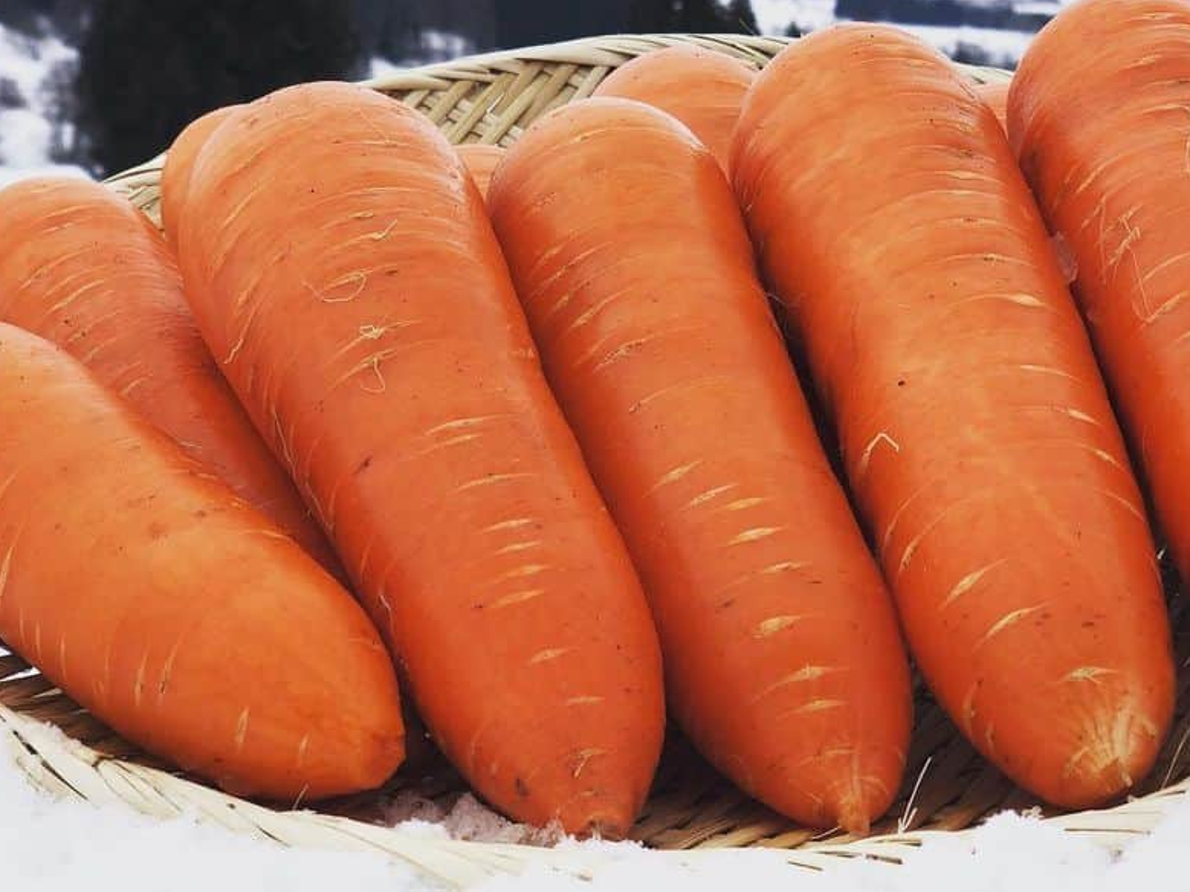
How broad is the carrot at column 961, row 408 (centimetres)?
Answer: 5.6
Measure the carrot at column 961, row 408 for me, longest side. [centimetres]
Answer: 17.0
Estimate depth: the carrot at column 961, row 408. [centimetres]
Answer: 50.7
